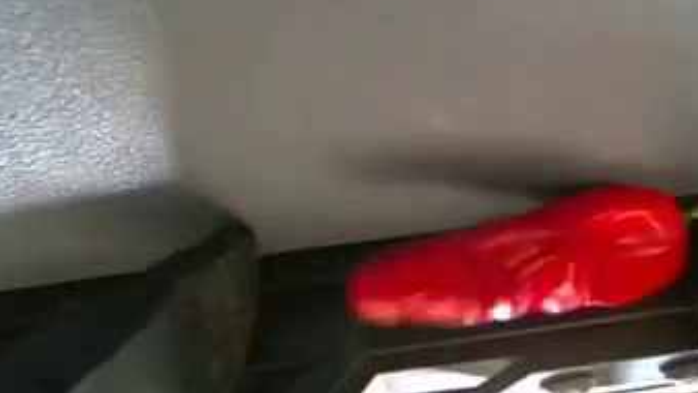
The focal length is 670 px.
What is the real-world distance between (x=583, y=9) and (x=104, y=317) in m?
0.062

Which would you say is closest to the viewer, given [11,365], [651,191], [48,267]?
[11,365]

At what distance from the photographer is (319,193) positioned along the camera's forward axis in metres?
0.103

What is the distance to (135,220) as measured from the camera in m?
0.108

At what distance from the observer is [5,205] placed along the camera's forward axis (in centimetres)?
10.2

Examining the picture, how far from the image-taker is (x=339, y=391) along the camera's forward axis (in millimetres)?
104

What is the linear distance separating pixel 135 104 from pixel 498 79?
4.4cm

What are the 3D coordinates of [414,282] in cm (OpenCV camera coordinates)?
(1.0, 1.2, 10.0)

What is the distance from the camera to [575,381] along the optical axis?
106mm

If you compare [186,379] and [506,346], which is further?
[506,346]

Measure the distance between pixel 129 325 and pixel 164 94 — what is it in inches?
1.03

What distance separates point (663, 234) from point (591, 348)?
0.069 feet

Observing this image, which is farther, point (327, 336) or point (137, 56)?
point (327, 336)

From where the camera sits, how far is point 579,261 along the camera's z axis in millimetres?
96

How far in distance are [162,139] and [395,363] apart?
0.157ft

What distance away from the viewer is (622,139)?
9.5 cm

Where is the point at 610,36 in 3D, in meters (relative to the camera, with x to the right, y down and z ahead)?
(0.030, -0.019, 0.075)

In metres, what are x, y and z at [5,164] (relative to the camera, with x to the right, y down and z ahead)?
(-0.045, -0.004, 0.092)

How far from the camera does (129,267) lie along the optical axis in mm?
123

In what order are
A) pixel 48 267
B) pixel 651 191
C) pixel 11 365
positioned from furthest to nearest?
pixel 48 267
pixel 651 191
pixel 11 365

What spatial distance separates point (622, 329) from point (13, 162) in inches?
3.58

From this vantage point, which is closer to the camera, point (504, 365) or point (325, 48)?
point (325, 48)

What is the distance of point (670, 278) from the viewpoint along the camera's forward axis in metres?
0.101
